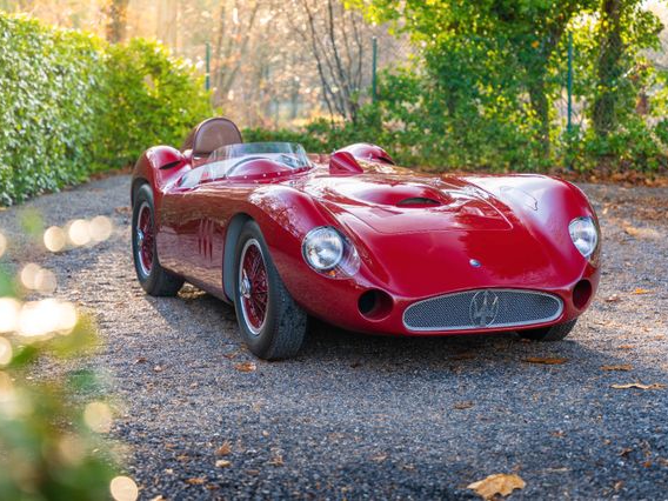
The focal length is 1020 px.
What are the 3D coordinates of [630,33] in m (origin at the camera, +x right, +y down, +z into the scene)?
(4.42, -3.23, 15.12)

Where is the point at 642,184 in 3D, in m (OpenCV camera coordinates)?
(4.30, -0.93, 14.15)

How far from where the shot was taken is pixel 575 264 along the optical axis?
16.8 ft

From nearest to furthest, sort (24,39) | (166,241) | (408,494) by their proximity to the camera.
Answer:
(408,494)
(166,241)
(24,39)

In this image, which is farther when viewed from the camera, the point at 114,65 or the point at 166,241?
the point at 114,65

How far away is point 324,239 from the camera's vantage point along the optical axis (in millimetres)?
4848

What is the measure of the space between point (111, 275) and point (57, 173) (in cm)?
711

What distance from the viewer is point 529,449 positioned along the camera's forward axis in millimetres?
3732

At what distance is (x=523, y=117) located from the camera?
49.8 ft

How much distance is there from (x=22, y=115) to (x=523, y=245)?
9.54 meters

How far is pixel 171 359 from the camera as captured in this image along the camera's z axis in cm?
535

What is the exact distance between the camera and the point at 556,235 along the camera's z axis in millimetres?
5174

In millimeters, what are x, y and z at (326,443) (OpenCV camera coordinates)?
(-29, 734, 3857)

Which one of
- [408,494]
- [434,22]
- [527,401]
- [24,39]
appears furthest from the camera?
[434,22]

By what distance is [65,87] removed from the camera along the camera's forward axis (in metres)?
14.8

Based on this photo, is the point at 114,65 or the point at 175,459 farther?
the point at 114,65

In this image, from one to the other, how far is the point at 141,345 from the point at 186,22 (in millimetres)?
39218

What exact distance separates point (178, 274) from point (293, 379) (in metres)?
2.00

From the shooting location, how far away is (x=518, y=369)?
4944 millimetres

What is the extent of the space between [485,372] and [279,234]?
1.20 m

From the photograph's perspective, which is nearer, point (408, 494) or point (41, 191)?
point (408, 494)

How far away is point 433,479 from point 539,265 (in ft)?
6.10

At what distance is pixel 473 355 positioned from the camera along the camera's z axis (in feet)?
17.3
